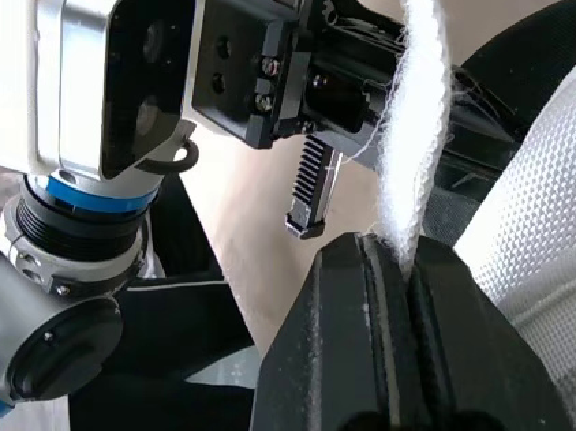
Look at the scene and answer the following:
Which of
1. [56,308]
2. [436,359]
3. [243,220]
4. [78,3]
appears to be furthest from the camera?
[243,220]

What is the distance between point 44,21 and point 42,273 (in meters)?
0.176

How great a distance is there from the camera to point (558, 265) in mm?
84

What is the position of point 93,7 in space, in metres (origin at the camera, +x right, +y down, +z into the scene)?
(-0.036, -0.038, 0.100)

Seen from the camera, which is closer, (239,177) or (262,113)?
(262,113)

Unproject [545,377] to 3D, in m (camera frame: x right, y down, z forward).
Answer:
(0.032, 0.020, 0.064)

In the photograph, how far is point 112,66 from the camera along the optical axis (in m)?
0.106

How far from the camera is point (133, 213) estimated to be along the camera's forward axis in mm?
251

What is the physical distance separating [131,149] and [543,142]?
0.089 m

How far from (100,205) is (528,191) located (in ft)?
0.619

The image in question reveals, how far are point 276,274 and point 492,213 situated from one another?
21.8 cm

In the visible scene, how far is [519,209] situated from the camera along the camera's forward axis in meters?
0.096

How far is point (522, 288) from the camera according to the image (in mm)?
90

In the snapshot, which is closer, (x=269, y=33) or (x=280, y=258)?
(x=269, y=33)

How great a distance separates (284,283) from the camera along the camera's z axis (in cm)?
30.2

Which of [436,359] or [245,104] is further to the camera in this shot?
[245,104]

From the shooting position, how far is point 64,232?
0.802 feet

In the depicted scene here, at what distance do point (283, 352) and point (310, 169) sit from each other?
0.117 metres

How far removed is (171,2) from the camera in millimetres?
121

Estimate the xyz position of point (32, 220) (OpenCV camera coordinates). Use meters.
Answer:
(-0.113, 0.002, 0.246)

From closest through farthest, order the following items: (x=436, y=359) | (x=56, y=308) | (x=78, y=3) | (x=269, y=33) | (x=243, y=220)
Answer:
(x=436, y=359), (x=78, y=3), (x=269, y=33), (x=56, y=308), (x=243, y=220)

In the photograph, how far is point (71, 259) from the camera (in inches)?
9.89

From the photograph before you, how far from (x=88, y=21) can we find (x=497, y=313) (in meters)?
0.087
